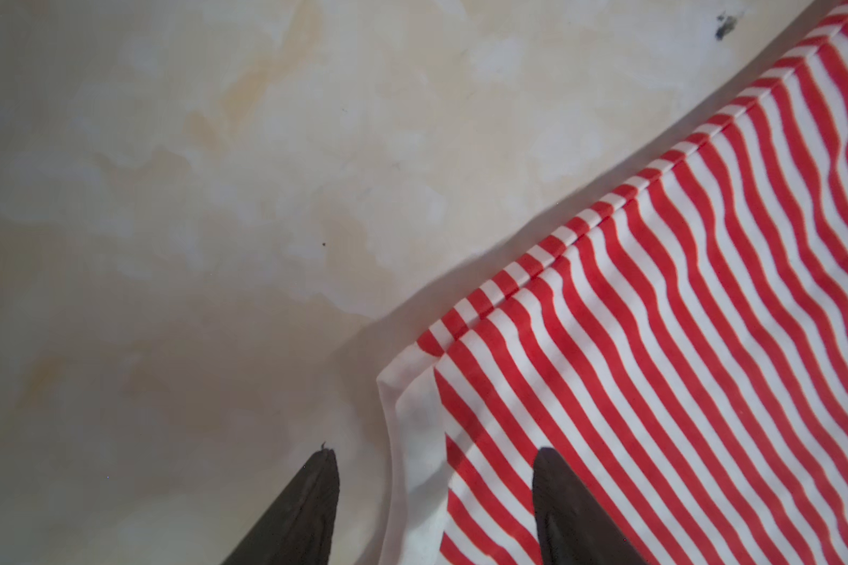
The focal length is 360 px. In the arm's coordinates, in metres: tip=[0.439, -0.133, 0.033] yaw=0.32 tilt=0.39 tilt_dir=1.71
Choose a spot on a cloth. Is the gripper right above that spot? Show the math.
Cloth: pixel (706, 343)
Where the gripper would land: (421, 433)
Gap right in the image ≈ 0.099 m
Gap up in the image ≈ 0.025 m
Image right, in the arm's axes = (cos(yaw), sin(yaw)) = (cos(0.32), sin(0.32)) = (0.949, 0.315)
Image up, in the arm's axes = (-sin(yaw), cos(yaw)) = (-0.315, 0.949)
Move = gap right × image right + gap up × image up = 0.099 × (0.949, 0.315) + 0.025 × (-0.315, 0.949) = (0.086, 0.055) m
Goal = tip + move = (0.439, -0.133) + (0.086, 0.055) = (0.525, -0.078) m
Distance to move = √(0.086² + 0.055²) = 0.102 m
Lined up (within 0.02 m)? 0.102 ≥ 0.02, so no
